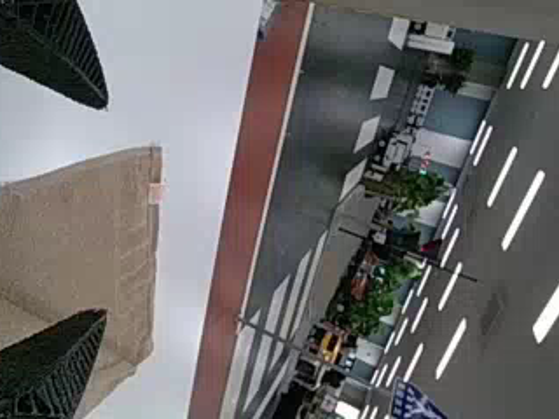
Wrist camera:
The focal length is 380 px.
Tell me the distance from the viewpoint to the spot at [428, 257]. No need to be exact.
Roughly 6.48m.
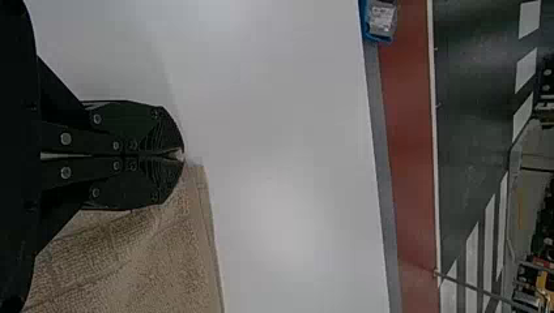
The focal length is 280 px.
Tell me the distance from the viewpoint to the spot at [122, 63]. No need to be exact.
Roughly 0.18m.
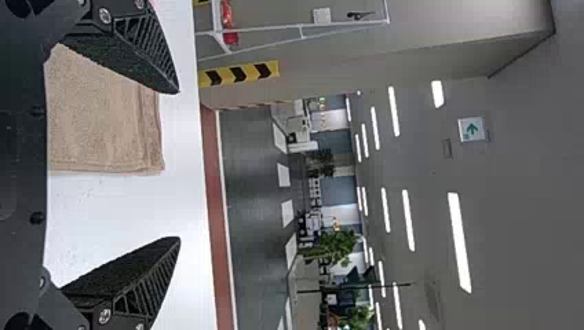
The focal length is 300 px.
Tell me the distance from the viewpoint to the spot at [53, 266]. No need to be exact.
Roughly 0.27m.
